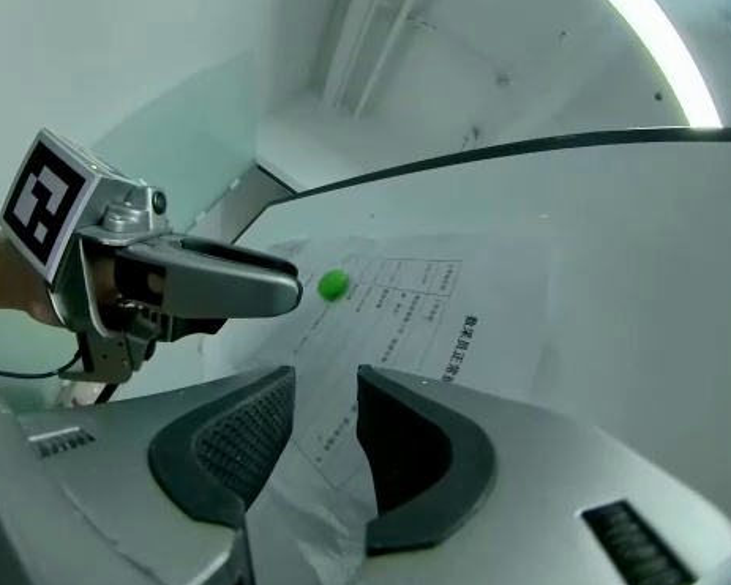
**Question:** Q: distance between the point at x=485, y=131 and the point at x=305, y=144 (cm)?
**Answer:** 151.8 cm

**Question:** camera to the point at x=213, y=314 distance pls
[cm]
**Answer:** 11.3 cm

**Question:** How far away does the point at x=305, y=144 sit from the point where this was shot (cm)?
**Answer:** 158.3 cm

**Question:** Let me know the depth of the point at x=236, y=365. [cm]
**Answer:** 20.5 cm

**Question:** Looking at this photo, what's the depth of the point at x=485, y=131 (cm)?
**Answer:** 166.4 cm

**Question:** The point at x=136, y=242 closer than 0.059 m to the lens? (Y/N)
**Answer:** N

